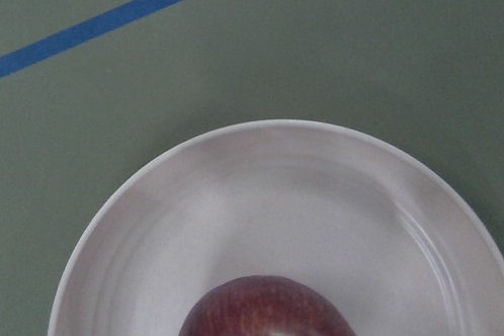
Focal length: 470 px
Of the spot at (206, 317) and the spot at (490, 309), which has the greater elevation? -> The spot at (206, 317)
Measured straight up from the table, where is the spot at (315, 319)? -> Roughly 6.3 centimeters
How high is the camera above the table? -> Roughly 23.0 centimeters
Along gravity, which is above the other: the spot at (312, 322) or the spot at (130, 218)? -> The spot at (312, 322)
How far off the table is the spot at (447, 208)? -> Roughly 2.0 centimeters
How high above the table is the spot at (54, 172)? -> Roughly 0.0 centimeters
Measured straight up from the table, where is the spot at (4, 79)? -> Roughly 0.0 centimeters
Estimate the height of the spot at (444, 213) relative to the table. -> Roughly 1.9 centimeters
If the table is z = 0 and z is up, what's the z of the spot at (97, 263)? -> Roughly 1.8 centimeters
